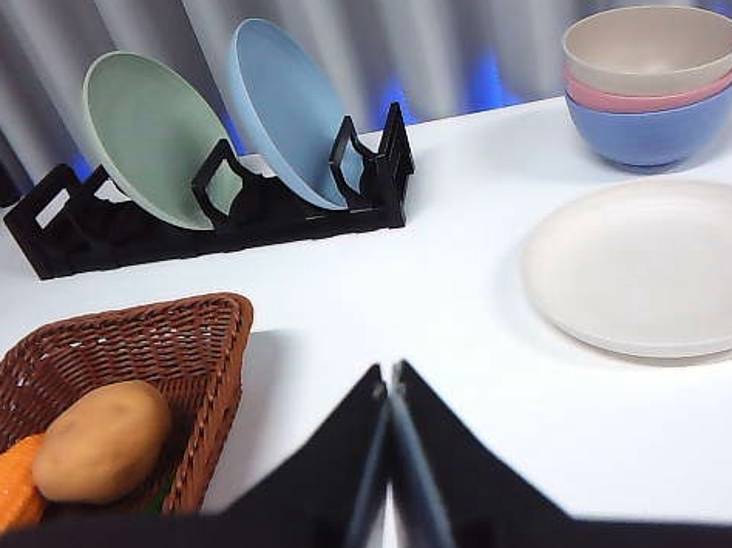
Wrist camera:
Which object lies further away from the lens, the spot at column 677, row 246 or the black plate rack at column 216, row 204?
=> the black plate rack at column 216, row 204
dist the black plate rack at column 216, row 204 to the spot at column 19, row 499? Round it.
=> 37cm
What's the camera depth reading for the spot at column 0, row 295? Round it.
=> 73cm
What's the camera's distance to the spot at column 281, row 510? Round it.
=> 8cm
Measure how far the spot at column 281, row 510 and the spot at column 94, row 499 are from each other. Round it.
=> 38cm
